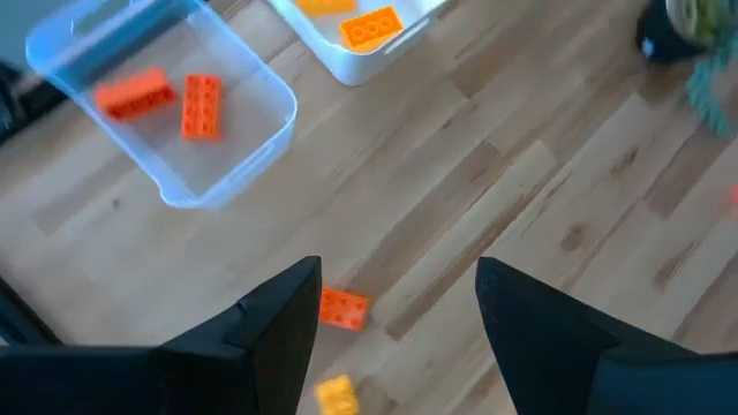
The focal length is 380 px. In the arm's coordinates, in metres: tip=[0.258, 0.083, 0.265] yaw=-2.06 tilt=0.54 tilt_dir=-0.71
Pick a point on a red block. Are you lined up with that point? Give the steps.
Red block: pixel (344, 308)
Going straight down, the gripper lands at: (348, 277)
Error right in the picture ≈ -0.005 m
Error up in the picture ≈ -0.029 m
Picture right, in the arm's axes = (cos(yaw), sin(yaw)) = (cos(-2.06), sin(-2.06)) = (-0.470, -0.883)
Picture up, in the arm's axes = (-sin(yaw), cos(yaw)) = (0.883, -0.470)
Move = error right × picture right + error up × picture up = -0.005 × (-0.470, -0.883) + (-0.029) × (0.883, -0.470) = (-0.023, 0.018) m
New position = tip + move = (0.258, 0.083) + (-0.023, 0.018) = (0.235, 0.101) m
Distance to move = √((-0.023)² + 0.018²) = 0.029 m
Lined up (within 0.02 m)? 0.029 ≥ 0.02, so no
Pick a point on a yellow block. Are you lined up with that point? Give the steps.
Yellow block: pixel (334, 395)
Going straight down, the gripper lands at: (348, 277)
Error right in the picture ≈ -0.013 m
Error up in the picture ≈ -0.110 m
Picture right, in the arm's axes = (cos(yaw), sin(yaw)) = (cos(-2.06), sin(-2.06)) = (-0.470, -0.883)
Picture up, in the arm's axes = (-sin(yaw), cos(yaw)) = (0.883, -0.470)
Move = error right × picture right + error up × picture up = -0.013 × (-0.470, -0.883) + (-0.110) × (0.883, -0.470) = (-0.091, 0.063) m
New position = tip + move = (0.258, 0.083) + (-0.091, 0.063) = (0.167, 0.146) m
Distance to move = √((-0.091)² + 0.063²) = 0.111 m
Lined up (within 0.02 m)? 0.111 ≥ 0.02, so no
